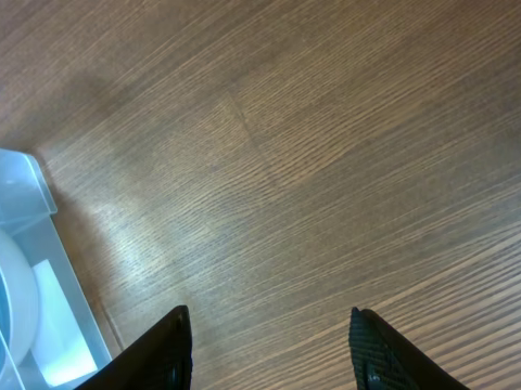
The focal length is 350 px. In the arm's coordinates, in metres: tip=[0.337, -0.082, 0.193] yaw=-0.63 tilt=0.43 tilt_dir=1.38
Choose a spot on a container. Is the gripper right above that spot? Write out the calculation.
Container: at (18, 339)
Going straight down, the gripper lands at: (327, 225)
Error right in the image ≈ -0.266 m
Error up in the image ≈ -0.104 m
Image right, in the arm's axes = (cos(yaw), sin(yaw)) = (cos(-0.63), sin(-0.63)) = (0.808, -0.589)
Image up, in the arm's axes = (-sin(yaw), cos(yaw)) = (0.589, 0.808)
Move = error right · image right + error up · image up = -0.266 · (0.808, -0.589) + (-0.104) · (0.589, 0.808) = (-0.276, 0.073) m
New position = tip + move = (0.337, -0.082) + (-0.276, 0.073) = (0.061, -0.009) m
Length of the move = √((-0.276)² + 0.073²) = 0.285 m
Lined up (within 0.02 m)? 0.285 ≥ 0.02, so no
